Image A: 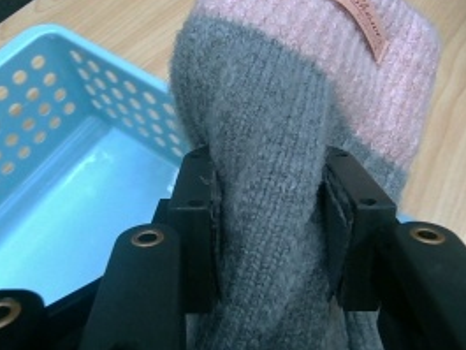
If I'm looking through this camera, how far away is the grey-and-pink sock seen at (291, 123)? approximately 3.7 inches
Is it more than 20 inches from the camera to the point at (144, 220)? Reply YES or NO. NO
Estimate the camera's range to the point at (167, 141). approximately 10.5 inches
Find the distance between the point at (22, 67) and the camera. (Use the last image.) approximately 9.5 inches
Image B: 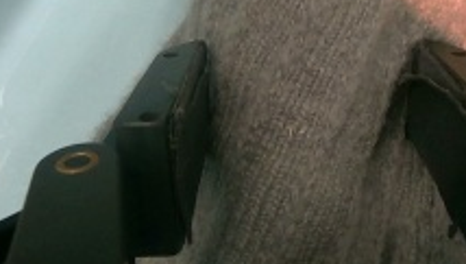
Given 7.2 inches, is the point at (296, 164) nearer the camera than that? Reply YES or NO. YES
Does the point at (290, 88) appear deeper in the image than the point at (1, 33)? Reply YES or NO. NO
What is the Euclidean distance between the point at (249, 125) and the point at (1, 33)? approximately 3.7 inches
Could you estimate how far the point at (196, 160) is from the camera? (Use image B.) approximately 3.6 inches
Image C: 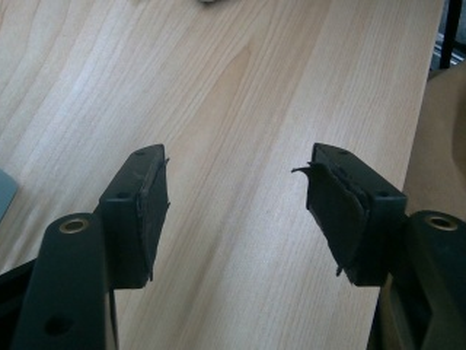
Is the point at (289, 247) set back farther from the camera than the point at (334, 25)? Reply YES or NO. NO
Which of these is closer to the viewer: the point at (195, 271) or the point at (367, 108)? the point at (195, 271)
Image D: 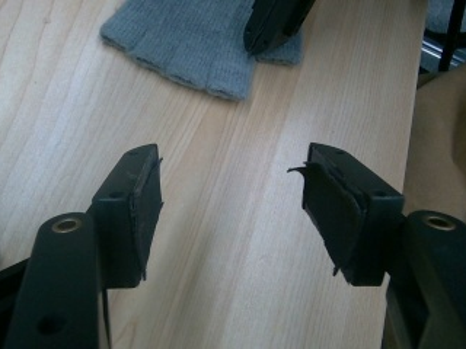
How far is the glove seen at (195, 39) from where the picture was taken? approximately 7.4 inches
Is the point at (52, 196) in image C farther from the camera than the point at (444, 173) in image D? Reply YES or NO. NO
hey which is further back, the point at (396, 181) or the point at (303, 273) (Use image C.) the point at (396, 181)
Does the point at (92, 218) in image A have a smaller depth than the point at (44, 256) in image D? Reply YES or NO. NO
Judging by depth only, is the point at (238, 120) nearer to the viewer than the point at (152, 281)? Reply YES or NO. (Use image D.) NO
